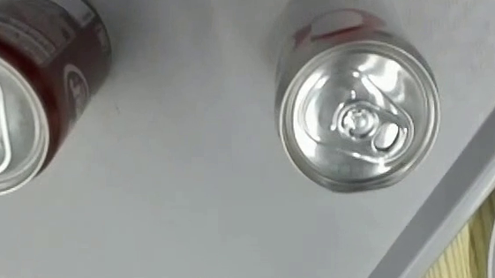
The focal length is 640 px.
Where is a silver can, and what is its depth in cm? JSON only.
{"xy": [358, 93], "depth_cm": 21.2}
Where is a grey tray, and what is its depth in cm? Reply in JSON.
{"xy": [170, 204], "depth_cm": 34.8}
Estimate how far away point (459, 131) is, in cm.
32.9
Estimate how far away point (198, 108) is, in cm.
32.1
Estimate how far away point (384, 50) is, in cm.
20.8
